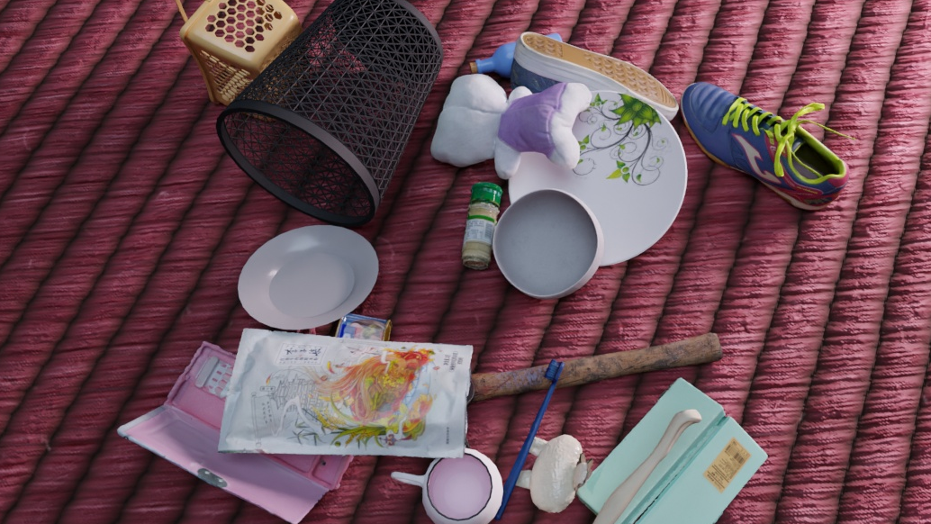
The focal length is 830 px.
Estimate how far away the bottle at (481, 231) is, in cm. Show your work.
Edge pixels: (488, 181), (473, 269)
Actual size parallel to the image plane ≈ 11.4 cm
Apparent size = √((488 − 473)² + (269 − 181)²) = 89 px
Distance from the camera = focal length × actual size / apparent size = 830 × 11.4 / 89 = 106.3 cm
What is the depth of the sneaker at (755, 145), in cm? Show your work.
Edge pixels: (681, 107), (851, 138)
Actual size parallel to the image plane ≈ 22.3 cm
Apparent size = √((851 − 681)² + (138 − 107)²) = 173 px
Distance from the camera = focal length × actual size / apparent size = 830 × 22.3 / 173 = 107.0 cm
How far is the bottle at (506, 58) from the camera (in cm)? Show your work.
Edge pixels: (481, 73), (556, 33)
Actual size parallel to the image plane ≈ 11.9 cm
Apparent size = √((556 − 481)² + (73 − 33)²) = 85 px
Distance from the camera = focal length × actual size / apparent size = 830 × 11.9 / 85 = 116.2 cm
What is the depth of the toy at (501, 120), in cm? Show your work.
Edge pixels: (434, 133), (579, 145)
Actual size parallel to the image plane ≈ 18.7 cm
Apparent size = √((579 − 434)² + (145 − 133)²) = 145 px
Distance from the camera = focal length × actual size / apparent size = 830 × 18.7 / 145 = 107.0 cm
